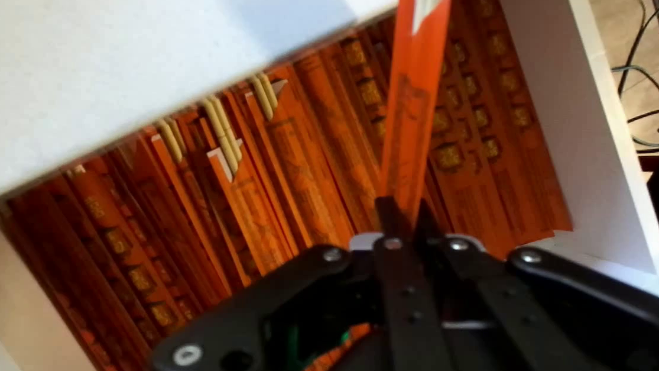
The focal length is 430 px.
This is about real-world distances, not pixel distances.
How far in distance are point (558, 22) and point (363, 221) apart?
0.573 feet

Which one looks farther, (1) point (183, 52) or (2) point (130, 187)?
(2) point (130, 187)

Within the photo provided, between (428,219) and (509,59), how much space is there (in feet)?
0.70

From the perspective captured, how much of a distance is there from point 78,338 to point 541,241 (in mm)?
344

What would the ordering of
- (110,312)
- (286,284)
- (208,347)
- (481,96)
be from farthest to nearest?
(481,96)
(110,312)
(286,284)
(208,347)

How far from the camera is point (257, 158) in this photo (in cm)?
27.5

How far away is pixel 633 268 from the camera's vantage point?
31.8 cm

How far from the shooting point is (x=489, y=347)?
0.09m

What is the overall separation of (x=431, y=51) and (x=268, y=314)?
0.08 m

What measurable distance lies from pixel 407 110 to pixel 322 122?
15.7 centimetres

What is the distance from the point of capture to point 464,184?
33.0cm

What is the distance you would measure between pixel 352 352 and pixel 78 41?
10.7 centimetres

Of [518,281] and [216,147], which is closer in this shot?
[518,281]

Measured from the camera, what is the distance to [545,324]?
89 millimetres

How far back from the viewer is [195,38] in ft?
0.41

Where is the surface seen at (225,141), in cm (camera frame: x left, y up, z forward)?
(6.4, 2.7, 26.3)

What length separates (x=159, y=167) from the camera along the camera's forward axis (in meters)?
0.25

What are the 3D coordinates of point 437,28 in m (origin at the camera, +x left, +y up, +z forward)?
(-0.030, 0.043, 0.120)

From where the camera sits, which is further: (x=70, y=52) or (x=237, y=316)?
(x=70, y=52)

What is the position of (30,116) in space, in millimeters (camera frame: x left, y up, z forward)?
(80, 18, 115)

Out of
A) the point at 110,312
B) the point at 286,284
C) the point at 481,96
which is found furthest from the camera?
the point at 481,96

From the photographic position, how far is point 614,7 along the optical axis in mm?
1216

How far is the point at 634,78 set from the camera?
135.2 cm
